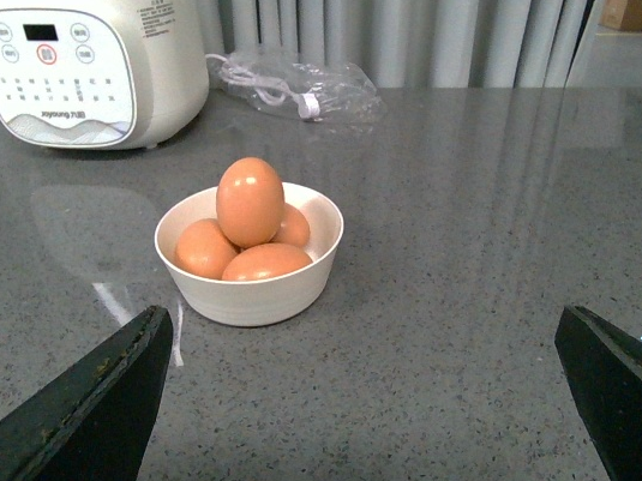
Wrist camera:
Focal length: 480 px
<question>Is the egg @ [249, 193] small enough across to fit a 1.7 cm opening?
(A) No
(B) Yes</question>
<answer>(A) No</answer>
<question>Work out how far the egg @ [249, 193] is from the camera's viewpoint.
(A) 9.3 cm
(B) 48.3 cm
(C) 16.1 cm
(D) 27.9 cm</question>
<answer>(D) 27.9 cm</answer>
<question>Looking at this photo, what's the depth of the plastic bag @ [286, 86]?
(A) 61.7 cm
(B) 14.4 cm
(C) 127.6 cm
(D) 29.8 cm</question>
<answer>(A) 61.7 cm</answer>
